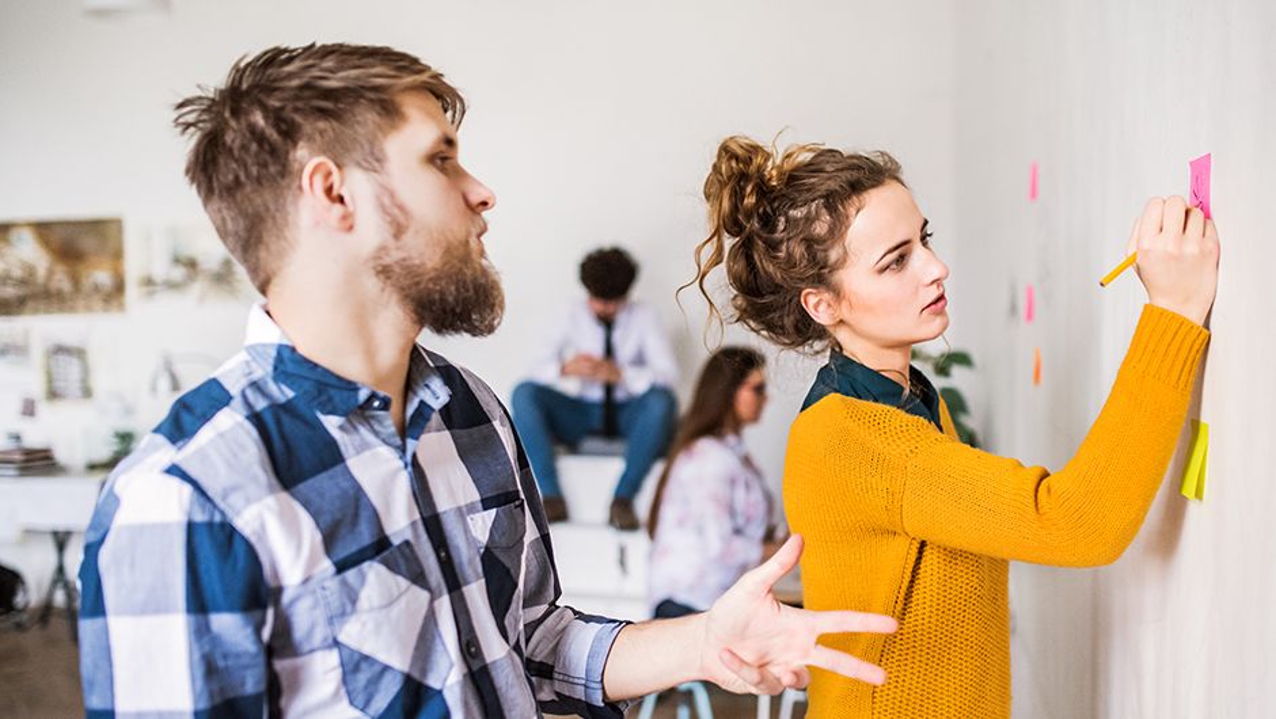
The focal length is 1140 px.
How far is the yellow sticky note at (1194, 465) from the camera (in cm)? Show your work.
Edge pixels: (1200, 420), (1190, 500)
Physical size ~ 8.6 cm
Size in the image = sqrt((1200 - 1190)**2 + (500 - 420)**2) = 81 px
Distance from the camera = focal length * physical size / size in the image = 1140 * 8.6 / 81 = 121.0 cm
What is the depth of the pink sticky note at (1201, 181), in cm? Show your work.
Edge pixels: (1207, 152), (1207, 218)
Physical size ~ 6.8 cm
Size in the image = 218 - 152 = 66 px
Distance from the camera = focal length * physical size / size in the image = 1140 * 6.8 / 66 = 117.5 cm
